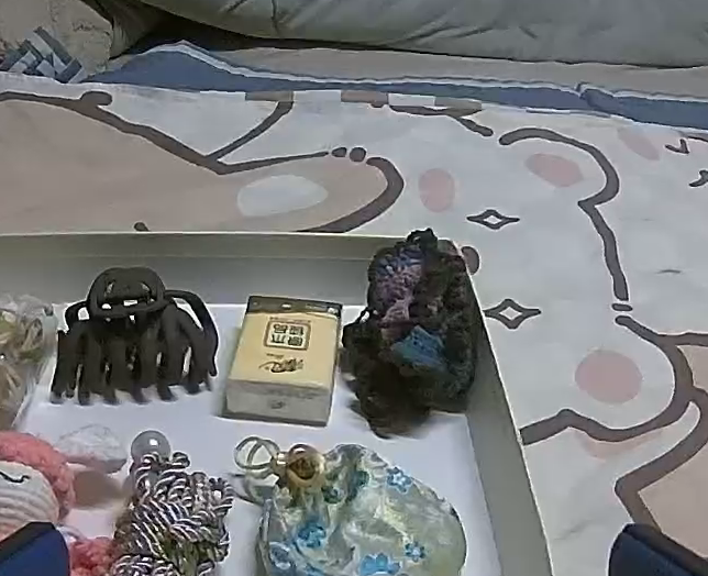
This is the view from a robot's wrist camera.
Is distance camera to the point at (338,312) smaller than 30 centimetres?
No
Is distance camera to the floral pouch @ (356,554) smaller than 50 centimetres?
Yes
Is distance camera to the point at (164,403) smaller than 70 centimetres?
Yes
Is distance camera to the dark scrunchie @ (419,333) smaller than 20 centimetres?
No
